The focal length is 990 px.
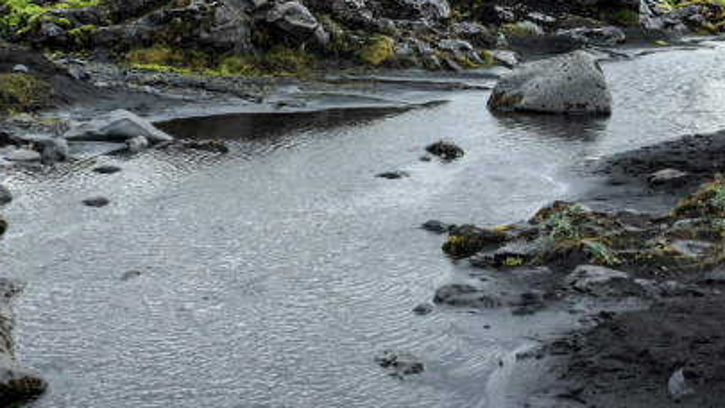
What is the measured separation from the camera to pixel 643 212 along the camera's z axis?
52.8ft

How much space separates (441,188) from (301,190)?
2656 mm

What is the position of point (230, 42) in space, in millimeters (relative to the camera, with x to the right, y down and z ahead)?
(-4301, -5306, 32473)

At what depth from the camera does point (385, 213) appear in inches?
674

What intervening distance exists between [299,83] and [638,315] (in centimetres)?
2115

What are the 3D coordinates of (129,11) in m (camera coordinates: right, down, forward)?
(-7.94, -6.60, 34.18)

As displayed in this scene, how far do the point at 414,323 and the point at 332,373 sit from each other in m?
1.73

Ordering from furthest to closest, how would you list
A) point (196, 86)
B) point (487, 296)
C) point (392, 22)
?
point (392, 22), point (196, 86), point (487, 296)

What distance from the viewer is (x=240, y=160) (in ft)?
69.8

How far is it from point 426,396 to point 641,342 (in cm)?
251

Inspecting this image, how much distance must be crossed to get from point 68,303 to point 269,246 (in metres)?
3.45

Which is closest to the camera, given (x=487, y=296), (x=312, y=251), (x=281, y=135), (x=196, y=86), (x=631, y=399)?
(x=631, y=399)

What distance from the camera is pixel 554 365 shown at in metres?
10.6

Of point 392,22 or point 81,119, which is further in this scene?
point 392,22

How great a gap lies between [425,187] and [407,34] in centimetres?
1840

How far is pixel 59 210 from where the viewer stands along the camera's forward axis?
1728cm

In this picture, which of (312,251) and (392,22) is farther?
(392,22)

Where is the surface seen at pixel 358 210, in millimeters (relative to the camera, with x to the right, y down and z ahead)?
(-48, 106, 17374)

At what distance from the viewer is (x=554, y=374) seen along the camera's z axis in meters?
10.4

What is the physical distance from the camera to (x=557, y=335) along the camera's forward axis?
11.4 metres

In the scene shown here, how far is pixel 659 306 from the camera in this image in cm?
1174

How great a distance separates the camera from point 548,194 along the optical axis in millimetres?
18264

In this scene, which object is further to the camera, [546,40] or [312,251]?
[546,40]
